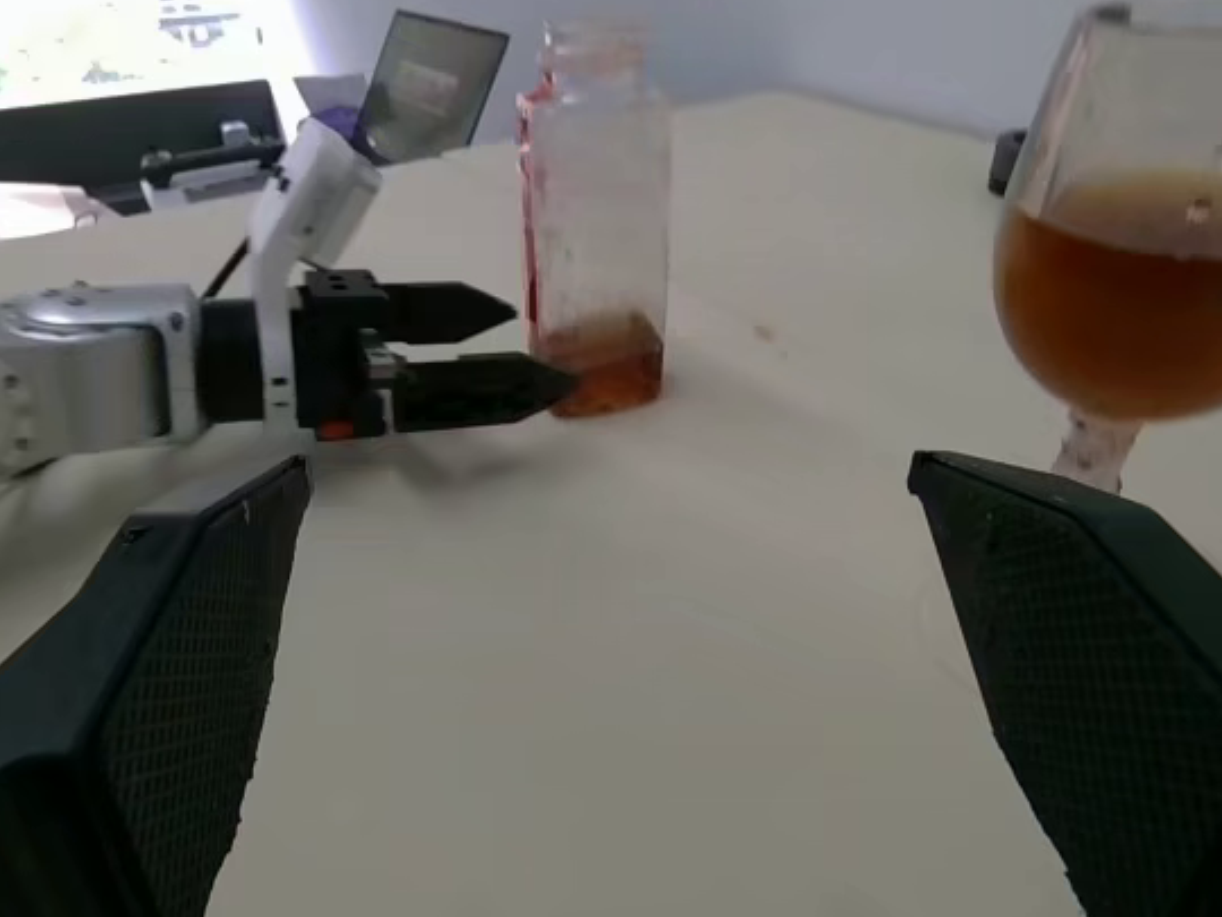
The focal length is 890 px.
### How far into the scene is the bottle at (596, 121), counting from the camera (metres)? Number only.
0.339

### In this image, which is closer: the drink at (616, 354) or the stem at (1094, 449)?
stem

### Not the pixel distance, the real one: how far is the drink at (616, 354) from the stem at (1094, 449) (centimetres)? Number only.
19.9

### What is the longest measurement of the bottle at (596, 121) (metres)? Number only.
0.163

